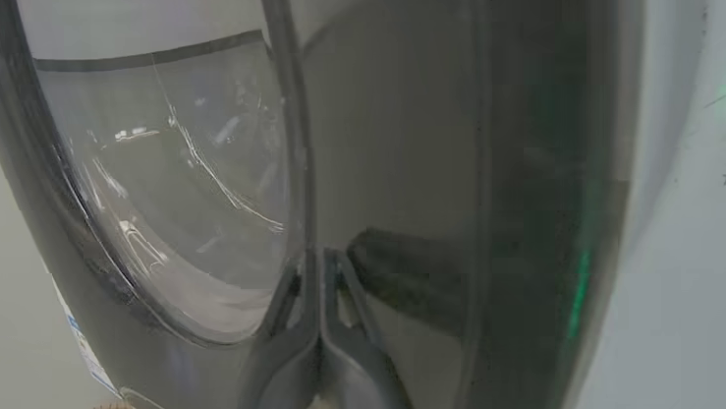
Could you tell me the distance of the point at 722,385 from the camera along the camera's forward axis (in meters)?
0.149

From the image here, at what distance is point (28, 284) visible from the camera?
28.44 inches

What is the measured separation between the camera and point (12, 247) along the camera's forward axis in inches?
31.65

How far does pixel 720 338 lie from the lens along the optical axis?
5.66 inches
